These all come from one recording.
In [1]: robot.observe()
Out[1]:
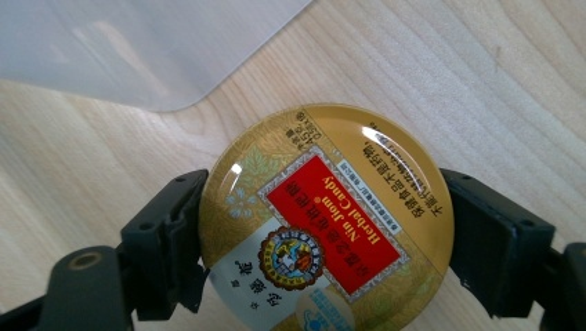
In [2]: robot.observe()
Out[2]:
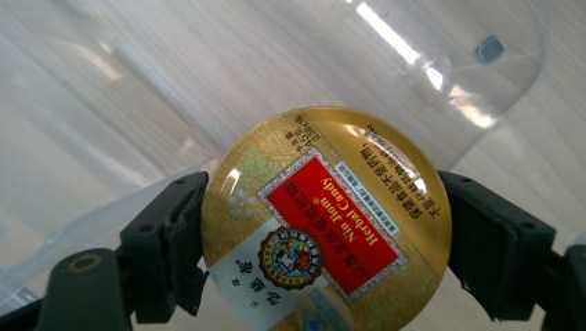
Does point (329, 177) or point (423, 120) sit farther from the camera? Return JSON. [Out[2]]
{"estimate": "point (423, 120)"}
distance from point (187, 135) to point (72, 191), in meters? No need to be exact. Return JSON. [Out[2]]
{"estimate_m": 0.06}
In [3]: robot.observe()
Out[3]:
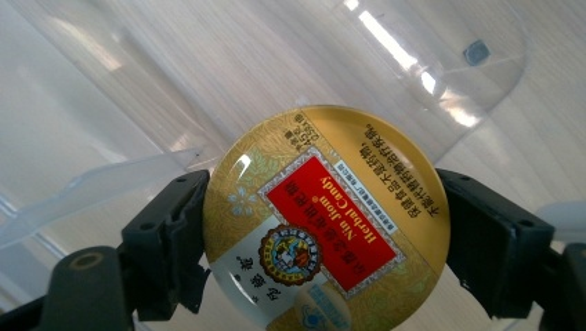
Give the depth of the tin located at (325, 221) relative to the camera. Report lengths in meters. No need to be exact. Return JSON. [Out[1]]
{"estimate_m": 0.07}
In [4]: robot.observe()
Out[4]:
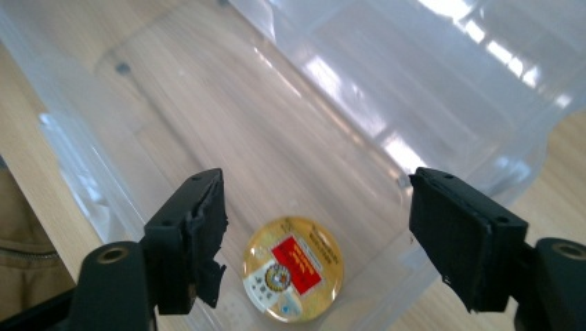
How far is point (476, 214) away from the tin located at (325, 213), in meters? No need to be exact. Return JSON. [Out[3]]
{"estimate_m": 0.04}
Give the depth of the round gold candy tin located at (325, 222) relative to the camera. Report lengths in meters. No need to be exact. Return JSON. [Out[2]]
{"estimate_m": 0.07}
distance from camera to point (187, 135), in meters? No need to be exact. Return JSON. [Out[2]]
{"estimate_m": 0.14}
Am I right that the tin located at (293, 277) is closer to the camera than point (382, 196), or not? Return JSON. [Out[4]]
{"estimate": true}
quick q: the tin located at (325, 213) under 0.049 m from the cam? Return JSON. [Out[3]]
{"estimate": false}
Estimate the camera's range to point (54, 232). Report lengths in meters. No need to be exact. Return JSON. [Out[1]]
{"estimate_m": 0.12}
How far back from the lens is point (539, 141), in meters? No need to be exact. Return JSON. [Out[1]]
{"estimate_m": 0.11}
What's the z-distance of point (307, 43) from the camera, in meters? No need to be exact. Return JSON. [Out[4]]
{"estimate_m": 0.28}
